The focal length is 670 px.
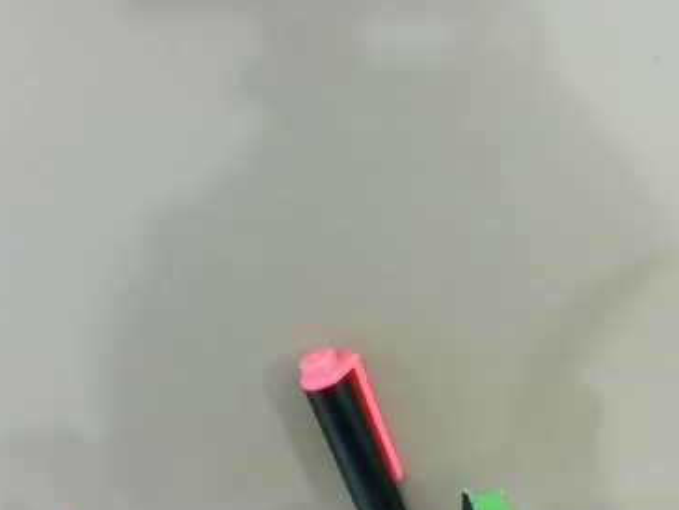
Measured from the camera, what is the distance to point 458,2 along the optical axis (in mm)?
135

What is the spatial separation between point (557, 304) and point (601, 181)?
0.098 feet

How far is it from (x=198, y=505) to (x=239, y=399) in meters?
0.033

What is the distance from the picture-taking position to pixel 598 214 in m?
0.146

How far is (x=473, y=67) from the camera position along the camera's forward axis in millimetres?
138

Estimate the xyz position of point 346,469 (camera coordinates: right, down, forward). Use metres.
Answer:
(0.002, 0.049, 0.149)

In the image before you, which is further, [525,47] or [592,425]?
[592,425]

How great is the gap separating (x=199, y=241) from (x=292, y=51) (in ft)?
0.148

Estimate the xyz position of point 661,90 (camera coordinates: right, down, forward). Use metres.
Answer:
(0.073, -0.039, 0.140)

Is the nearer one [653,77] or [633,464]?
[653,77]

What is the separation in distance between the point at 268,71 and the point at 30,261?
0.225 feet

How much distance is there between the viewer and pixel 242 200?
14.3 centimetres

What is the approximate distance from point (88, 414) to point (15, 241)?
1.79 inches

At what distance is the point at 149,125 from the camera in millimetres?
138

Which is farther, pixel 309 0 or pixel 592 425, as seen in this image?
pixel 592 425

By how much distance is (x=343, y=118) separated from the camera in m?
0.139

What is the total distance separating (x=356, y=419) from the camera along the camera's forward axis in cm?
14.5

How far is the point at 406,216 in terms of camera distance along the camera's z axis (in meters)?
0.144

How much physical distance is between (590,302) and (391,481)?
6.2cm

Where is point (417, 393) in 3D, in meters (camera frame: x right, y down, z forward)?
(0.018, 0.032, 0.154)

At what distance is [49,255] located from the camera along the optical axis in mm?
143
